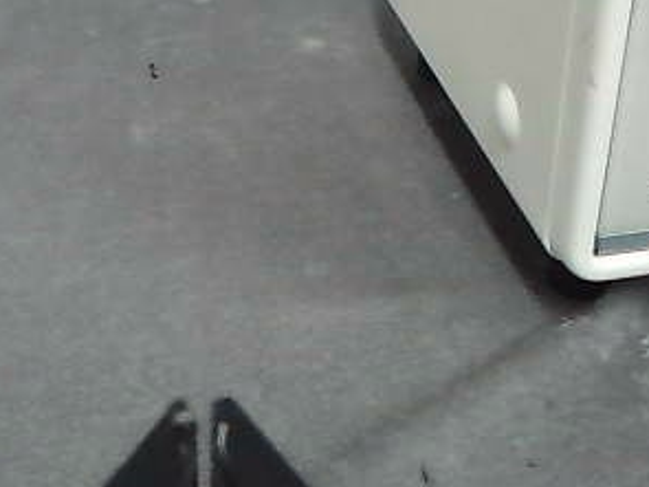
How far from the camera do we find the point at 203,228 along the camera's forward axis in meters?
0.351

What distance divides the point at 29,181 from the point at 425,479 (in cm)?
20.0

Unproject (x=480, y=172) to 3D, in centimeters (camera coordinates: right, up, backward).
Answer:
(5.6, 2.6, -37.3)

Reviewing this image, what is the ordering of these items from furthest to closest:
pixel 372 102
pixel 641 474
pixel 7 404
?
pixel 372 102
pixel 7 404
pixel 641 474

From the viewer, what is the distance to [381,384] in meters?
0.289

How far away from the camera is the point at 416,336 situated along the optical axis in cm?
30.5

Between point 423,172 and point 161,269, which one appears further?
point 423,172

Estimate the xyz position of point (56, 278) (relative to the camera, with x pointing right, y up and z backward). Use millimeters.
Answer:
(-90, -12, -330)

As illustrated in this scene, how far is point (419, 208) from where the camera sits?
35.7 cm

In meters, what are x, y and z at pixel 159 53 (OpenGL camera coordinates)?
(-0.078, 0.090, -0.464)

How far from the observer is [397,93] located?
0.423 m

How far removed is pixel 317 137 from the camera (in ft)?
1.304

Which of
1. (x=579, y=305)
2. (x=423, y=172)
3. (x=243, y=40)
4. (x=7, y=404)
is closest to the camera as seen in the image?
(x=7, y=404)

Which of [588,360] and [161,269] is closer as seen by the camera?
[588,360]

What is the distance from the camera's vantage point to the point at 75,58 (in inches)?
18.25

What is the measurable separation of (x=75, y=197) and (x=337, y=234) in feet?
0.334

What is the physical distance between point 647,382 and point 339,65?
0.701 ft

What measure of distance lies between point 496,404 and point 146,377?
0.099 metres

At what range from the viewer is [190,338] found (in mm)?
306

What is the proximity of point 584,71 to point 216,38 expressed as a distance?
0.262 m

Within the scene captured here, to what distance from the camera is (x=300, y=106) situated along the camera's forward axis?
1.370ft

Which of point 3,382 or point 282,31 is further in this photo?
point 282,31

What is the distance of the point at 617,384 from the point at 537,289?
4.3cm
